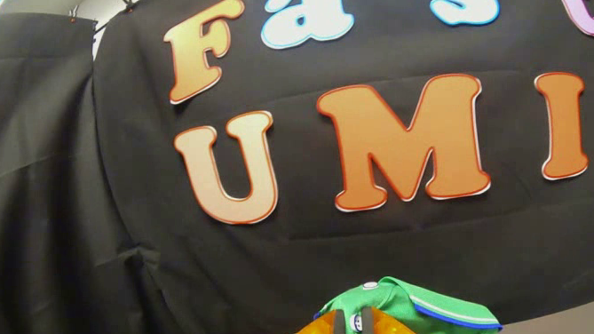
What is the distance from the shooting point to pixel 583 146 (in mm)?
462

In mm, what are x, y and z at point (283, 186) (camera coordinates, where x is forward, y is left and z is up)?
(740, 35, -56)

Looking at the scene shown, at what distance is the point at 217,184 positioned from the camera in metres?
0.807

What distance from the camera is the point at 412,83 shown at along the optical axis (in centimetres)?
59.8

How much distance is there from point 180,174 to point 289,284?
1.685 feet

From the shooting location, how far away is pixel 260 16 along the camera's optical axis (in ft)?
2.287

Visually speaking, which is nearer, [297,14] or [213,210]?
[297,14]

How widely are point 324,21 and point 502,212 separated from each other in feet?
2.374

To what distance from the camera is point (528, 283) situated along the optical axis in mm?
564

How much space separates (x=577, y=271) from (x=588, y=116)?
56.2cm

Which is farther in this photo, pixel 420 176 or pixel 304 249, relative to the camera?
pixel 304 249

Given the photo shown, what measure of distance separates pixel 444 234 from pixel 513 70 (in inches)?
20.43

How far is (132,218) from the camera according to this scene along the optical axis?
2.860ft

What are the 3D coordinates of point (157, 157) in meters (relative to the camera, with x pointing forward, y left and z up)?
(0.880, 0.473, 0.044)

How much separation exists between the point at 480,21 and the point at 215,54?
72.5 cm

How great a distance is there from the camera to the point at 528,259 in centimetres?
56.0

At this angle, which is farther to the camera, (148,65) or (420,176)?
(148,65)

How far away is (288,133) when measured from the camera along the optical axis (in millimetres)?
711

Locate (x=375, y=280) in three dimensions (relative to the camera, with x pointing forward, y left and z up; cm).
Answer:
(71.2, -20.6, -35.9)

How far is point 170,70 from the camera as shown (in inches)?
32.01

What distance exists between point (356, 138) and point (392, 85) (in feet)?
0.548
